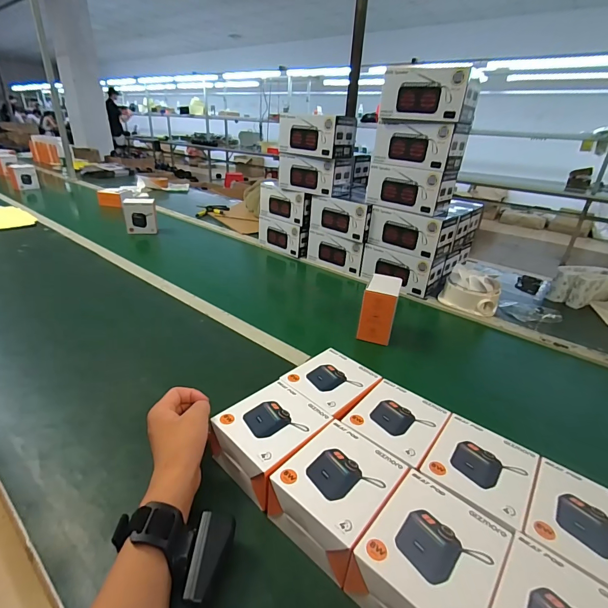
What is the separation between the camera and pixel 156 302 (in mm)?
773

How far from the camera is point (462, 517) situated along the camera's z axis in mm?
318

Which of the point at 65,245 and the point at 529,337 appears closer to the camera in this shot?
the point at 529,337

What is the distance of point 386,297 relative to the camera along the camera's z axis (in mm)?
655

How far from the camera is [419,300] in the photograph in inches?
35.31

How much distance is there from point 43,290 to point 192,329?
0.394 metres

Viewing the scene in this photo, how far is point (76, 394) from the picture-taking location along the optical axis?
1.651ft

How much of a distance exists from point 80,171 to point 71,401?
2.007m

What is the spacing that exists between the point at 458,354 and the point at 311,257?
0.491 metres

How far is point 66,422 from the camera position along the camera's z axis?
0.454m

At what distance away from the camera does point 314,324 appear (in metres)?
1.108

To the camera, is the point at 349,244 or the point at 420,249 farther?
the point at 349,244

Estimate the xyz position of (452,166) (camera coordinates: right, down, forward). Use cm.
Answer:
(35.0, -32.4, 82.1)

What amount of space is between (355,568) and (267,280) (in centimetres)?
95.7

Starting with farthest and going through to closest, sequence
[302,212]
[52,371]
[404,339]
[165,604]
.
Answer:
[302,212] > [404,339] > [52,371] > [165,604]

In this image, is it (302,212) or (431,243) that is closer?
(431,243)

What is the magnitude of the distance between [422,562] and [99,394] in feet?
1.513

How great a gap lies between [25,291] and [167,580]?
29.82 inches

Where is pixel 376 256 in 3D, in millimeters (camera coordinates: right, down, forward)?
(194, -128, 939)

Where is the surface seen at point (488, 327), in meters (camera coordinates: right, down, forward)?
(0.428, 0.054, 0.808)

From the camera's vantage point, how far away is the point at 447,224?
2.695 feet

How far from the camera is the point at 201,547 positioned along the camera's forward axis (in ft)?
1.002

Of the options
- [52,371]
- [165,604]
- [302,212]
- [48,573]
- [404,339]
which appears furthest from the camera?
[302,212]
